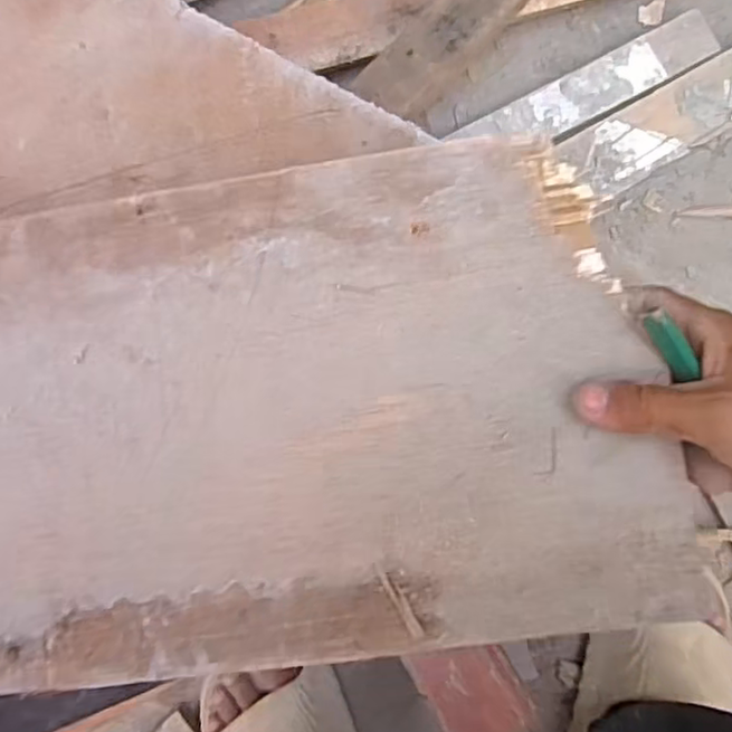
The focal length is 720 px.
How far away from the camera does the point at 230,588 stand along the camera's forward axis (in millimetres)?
375

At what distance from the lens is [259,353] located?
1.258ft

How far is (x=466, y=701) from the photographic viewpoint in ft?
1.609

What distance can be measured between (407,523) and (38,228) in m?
0.258

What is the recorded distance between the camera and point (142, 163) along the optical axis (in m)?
0.509

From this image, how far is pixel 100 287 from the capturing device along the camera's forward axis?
400 mm

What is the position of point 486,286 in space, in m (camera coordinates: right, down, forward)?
(0.062, -0.041, 0.362)

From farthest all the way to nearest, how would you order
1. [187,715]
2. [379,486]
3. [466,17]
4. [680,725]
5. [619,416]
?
[187,715]
[466,17]
[680,725]
[379,486]
[619,416]

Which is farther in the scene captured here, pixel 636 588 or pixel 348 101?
pixel 348 101

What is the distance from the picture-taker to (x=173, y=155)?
0.506 meters

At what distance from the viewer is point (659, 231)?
0.685m

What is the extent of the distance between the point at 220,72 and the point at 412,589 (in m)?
0.373

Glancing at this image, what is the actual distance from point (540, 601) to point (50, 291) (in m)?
0.301

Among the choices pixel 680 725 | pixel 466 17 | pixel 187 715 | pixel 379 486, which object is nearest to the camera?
pixel 379 486

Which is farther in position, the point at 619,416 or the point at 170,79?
the point at 170,79

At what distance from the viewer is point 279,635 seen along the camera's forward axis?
36.9cm

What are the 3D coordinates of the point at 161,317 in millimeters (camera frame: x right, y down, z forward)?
(-109, -26, 394)

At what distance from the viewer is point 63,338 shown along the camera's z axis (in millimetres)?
399

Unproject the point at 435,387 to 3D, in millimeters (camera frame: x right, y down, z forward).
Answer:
(35, 10, 364)

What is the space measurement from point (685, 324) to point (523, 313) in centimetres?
7.8

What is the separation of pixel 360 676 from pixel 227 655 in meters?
0.334

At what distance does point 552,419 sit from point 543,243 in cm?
8.9

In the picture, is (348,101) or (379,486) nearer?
(379,486)
